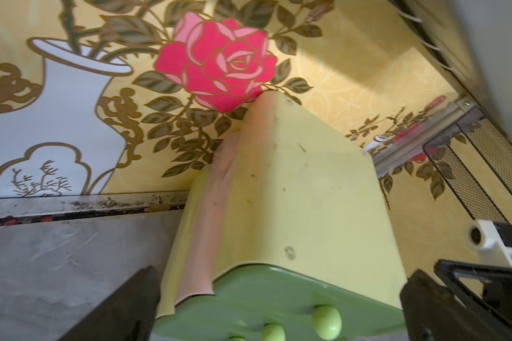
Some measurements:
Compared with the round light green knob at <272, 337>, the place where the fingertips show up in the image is higher.
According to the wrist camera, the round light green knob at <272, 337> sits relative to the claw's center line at 18 centimetres down.
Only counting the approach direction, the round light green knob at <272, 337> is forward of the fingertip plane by 8 centimetres.
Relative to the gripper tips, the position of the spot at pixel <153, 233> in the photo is higher.
